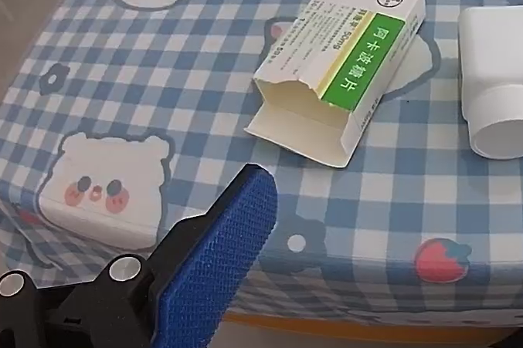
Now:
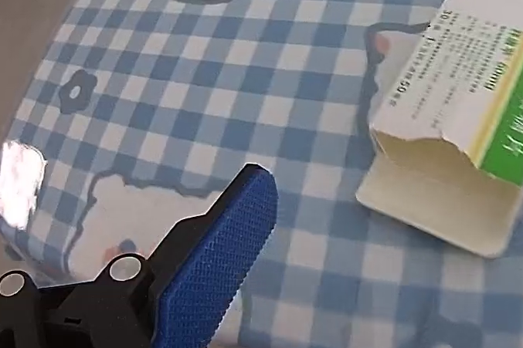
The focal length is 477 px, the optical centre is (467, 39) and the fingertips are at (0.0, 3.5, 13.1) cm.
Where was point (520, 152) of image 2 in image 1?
[352, 88]
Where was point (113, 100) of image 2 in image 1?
[81, 82]
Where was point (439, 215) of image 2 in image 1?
[298, 139]
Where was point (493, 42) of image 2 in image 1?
[344, 18]
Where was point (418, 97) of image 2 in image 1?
[286, 56]
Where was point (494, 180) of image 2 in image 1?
[332, 107]
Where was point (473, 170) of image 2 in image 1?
[319, 102]
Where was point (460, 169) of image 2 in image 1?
[313, 105]
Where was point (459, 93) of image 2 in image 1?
[314, 52]
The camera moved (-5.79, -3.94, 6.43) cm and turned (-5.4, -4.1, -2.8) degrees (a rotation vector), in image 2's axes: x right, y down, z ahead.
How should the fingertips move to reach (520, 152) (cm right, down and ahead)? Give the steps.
Match in image 1: (352, 88)
Lens distortion: small
With the camera's turn undone = (352, 88) rotated by (5.4, 4.1, 2.8) degrees = (387, 38)
Parallax in x = 387 - 520 = -133 px
Pixels from centre = 387 - 467 = -80 px
Depth = (focal length * move right - pixels from centre * move ahead) / parallax = (477 * (-5.79) - (-80) * 6.43) / (-133) = (-2761.83 - (-514.4)) / (-133) = -2247.43 / (-133) = 16.9 cm
Right of the camera = (x - centre x) * depth / focal length = (520 - 467) * 16.9 / 477 = 1.9 cm
Down from the camera = (y - centre y) * depth / focal length = (152 - 39) * 16.9 / 477 = 4.0 cm
From the fingertips = (right, down, depth) - fingertips = (1.9, 4.0, 16.9) - (0.0, 3.5, 13.1) = (1.9, 0.5, 3.8) cm
Would the fingertips close on that exact spot? no
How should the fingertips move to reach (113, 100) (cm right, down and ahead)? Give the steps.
Match in image 1: (81, 82)
Lens distortion: too large to triangulate
Depth: about 19.8 cm
Right of the camera: about -18.6 cm
Down from the camera: about 3.2 cm
From the fingertips = (right, down, depth) - fingertips = (-18.6, 3.2, 19.8) - (0.0, 3.5, 13.1) = (-18.6, -0.3, 6.7) cm
Would the fingertips close on that exact spot? no
